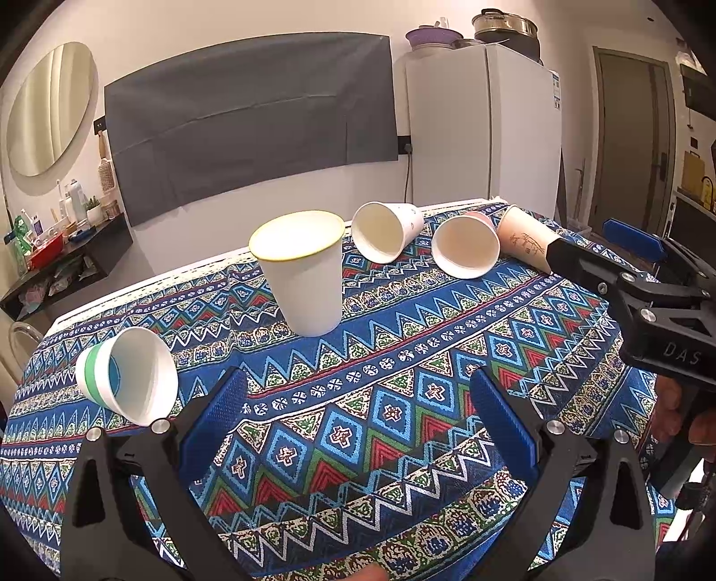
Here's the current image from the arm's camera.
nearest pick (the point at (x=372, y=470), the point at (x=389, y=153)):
The point at (x=372, y=470)
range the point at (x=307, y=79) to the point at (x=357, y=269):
91cm
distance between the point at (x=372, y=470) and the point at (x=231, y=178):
102cm
